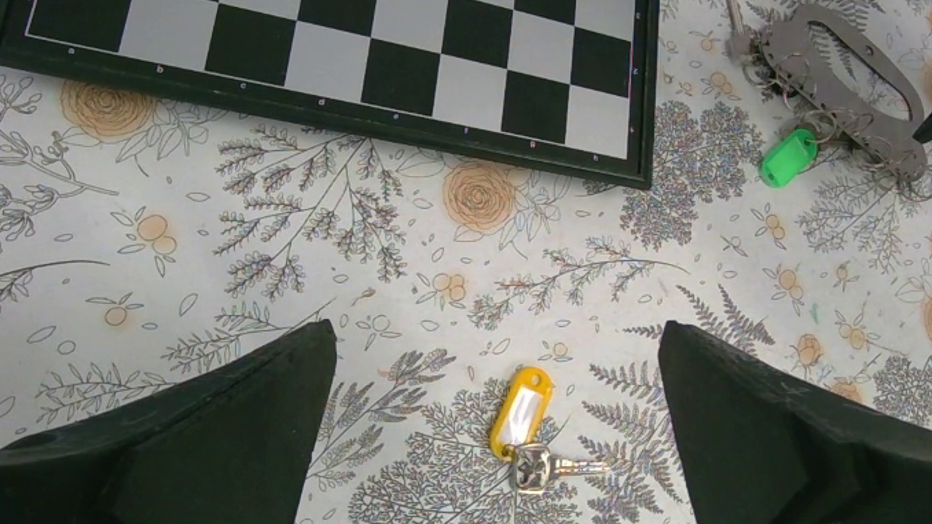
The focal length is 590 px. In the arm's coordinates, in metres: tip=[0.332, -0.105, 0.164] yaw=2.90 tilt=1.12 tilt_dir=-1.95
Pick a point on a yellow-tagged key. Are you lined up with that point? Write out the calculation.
Yellow-tagged key: pixel (529, 395)
Spot straight below the gripper: (416, 367)
Error right in the image ≈ 0.057 m
Error up in the image ≈ -0.014 m
Image right, in the arm's axes = (cos(yaw), sin(yaw)) = (cos(2.90), sin(2.90)) = (-0.971, 0.239)
Image up, in the arm's axes = (-sin(yaw), cos(yaw)) = (-0.239, -0.971)
Move = error right × image right + error up × image up = 0.057 × (-0.971, 0.239) + (-0.014) × (-0.239, -0.971) = (-0.052, 0.027) m
Target = tip + move = (0.332, -0.105) + (-0.052, 0.027) = (0.280, -0.078) m
Distance to move = √((-0.052)² + 0.027²) = 0.059 m
Lined up (within 0.02 m)? 0.059 ≥ 0.02, so no
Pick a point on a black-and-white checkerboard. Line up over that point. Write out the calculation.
Black-and-white checkerboard: pixel (463, 26)
Spot straight below the gripper: (416, 367)
Error right in the image ≈ 0.015 m
Error up in the image ≈ 0.174 m
Image right, in the arm's axes = (cos(yaw), sin(yaw)) = (cos(2.90), sin(2.90)) = (-0.971, 0.239)
Image up, in the arm's axes = (-sin(yaw), cos(yaw)) = (-0.239, -0.971)
Move = error right × image right + error up × image up = 0.015 × (-0.971, 0.239) + 0.174 × (-0.239, -0.971) = (-0.056, -0.165) m
Target = tip + move = (0.332, -0.105) + (-0.056, -0.165) = (0.276, -0.270) m
Distance to move = √((-0.056)² + (-0.165)²) = 0.174 m
Already lined up (within 0.02 m)? 0.174 ≥ 0.02, so no
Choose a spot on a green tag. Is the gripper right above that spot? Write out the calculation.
Green tag: pixel (792, 154)
Spot straight below the gripper: (416, 367)
Error right in the image ≈ 0.231 m
Error up in the image ≈ 0.135 m
Image right, in the arm's axes = (cos(yaw), sin(yaw)) = (cos(2.90), sin(2.90)) = (-0.971, 0.239)
Image up, in the arm's axes = (-sin(yaw), cos(yaw)) = (-0.239, -0.971)
Move = error right × image right + error up × image up = 0.231 × (-0.971, 0.239) + 0.135 × (-0.239, -0.971) = (-0.257, -0.076) m
Target = tip + move = (0.332, -0.105) + (-0.257, -0.076) = (0.075, -0.181) m
Distance to move = √((-0.257)² + (-0.076)²) = 0.268 m
Lined up (within 0.02 m)? 0.268 ≥ 0.02, so no
